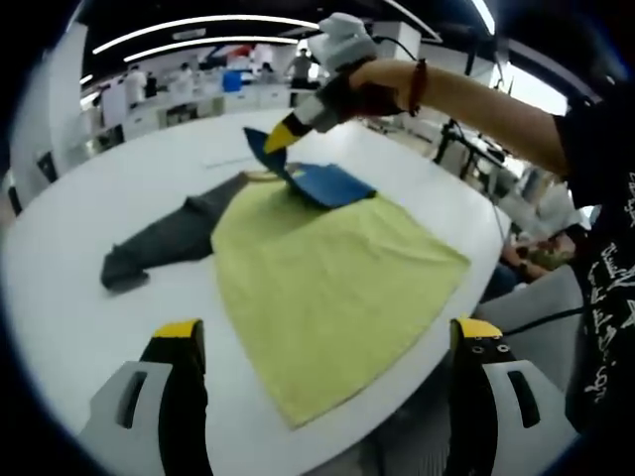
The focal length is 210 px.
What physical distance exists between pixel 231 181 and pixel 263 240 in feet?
0.612

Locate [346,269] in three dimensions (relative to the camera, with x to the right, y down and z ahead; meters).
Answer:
(0.029, 0.050, 0.279)

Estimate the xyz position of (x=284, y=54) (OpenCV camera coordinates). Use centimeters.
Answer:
(-120.2, -520.6, 443.2)

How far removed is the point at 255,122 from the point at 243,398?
2.984ft

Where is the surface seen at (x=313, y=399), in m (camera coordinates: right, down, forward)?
(-0.012, 0.158, 0.152)

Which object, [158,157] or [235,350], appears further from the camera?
[158,157]

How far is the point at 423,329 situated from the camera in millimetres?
221

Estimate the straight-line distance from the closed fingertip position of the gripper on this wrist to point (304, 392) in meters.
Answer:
0.109

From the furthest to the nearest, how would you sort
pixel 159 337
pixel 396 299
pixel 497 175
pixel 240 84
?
pixel 240 84 > pixel 497 175 > pixel 396 299 > pixel 159 337

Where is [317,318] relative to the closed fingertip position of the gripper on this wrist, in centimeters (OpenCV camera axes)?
(-0.7, 4.6, 9.6)

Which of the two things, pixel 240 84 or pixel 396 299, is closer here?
pixel 396 299

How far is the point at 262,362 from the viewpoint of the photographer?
0.568ft

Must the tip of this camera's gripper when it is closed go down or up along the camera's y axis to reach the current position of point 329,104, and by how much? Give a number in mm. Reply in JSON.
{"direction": "up", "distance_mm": 191}

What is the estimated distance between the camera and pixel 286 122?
212mm

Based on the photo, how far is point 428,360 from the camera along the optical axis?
190 mm

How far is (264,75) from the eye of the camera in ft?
10.736

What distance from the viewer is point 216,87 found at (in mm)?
1692

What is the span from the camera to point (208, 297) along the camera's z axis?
214mm

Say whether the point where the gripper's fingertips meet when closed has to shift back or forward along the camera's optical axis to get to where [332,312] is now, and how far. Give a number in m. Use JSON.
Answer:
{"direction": "forward", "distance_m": 0.104}

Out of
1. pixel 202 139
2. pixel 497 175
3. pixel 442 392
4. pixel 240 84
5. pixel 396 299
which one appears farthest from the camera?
pixel 240 84

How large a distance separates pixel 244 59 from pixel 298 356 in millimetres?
6579

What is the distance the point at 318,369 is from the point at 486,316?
255 millimetres

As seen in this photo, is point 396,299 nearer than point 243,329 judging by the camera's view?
No

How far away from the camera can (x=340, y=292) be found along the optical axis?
25.1 cm

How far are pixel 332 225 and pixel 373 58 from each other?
0.255 metres

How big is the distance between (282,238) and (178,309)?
0.581 ft

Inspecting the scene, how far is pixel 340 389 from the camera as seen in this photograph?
0.535 feet
